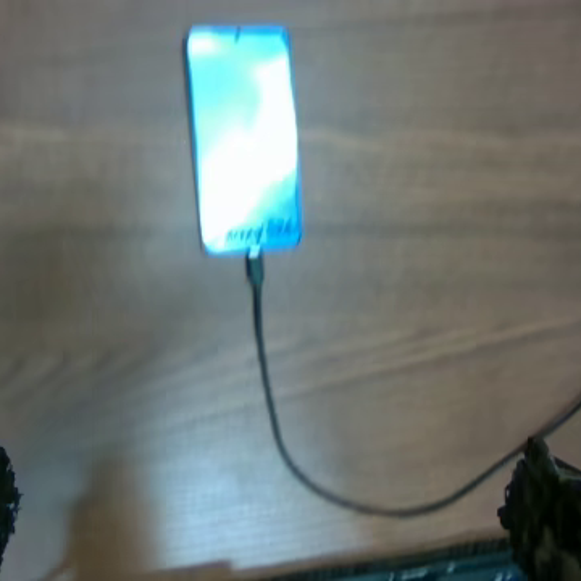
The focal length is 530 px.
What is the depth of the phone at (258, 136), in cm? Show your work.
True size ≈ 7.7 cm
Endpoints: (192, 142), (296, 134)
Size in the image = √((296 - 192)² + (142 - 134)²) = 104 px
Distance from the camera = focal length × true size / size in the image = 530 × 7.7 / 104 = 39.2 cm
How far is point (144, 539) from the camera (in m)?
0.41
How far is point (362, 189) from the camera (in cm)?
41.4
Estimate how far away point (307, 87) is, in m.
0.39
